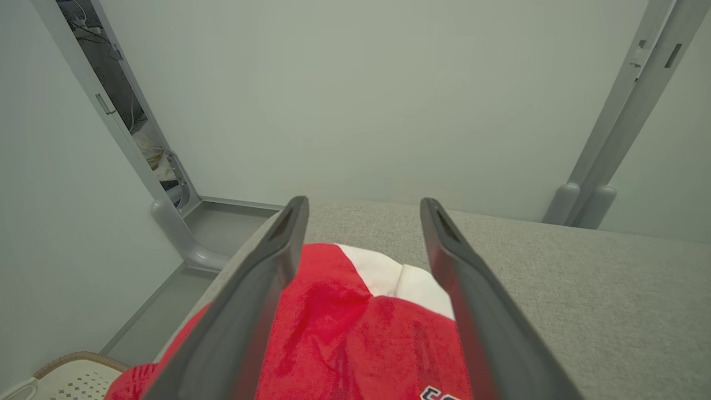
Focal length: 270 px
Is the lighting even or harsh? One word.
Even
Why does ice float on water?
Ice floats because it is less dense than liquid water.
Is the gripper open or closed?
The gripper is open.
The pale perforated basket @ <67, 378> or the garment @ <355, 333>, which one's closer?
the garment
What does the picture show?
A gripper's two dark fingers point towards a red and white cloth on a grey surface, with pale panels behind it and part of a perforated basket at the lower left.
